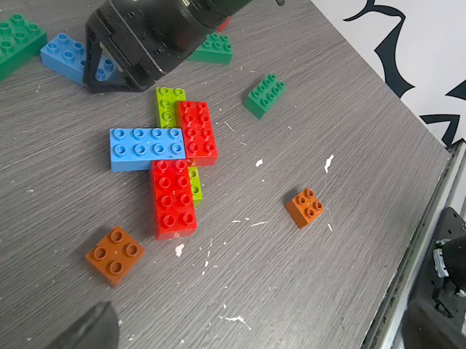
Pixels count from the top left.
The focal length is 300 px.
Question: Which side of the dark green studded brick located at 263,96, right or left from the camera's view, can a gripper come in from sideways with no risk of bumping the blue brick located at 138,146?
(A) right (B) left
Answer: (A) right

Question: If only the gripper can be moved, which way, left or right, should it go in the camera image to line up with the red lego brick located at 194,116?
(A) left (B) right
Answer: (A) left

Question: Suppose the blue brick located at 138,146 is moved to where the dark green studded brick located at 263,96 now sits. Which way does it go in the image, right or left?
(A) left (B) right
Answer: (B) right

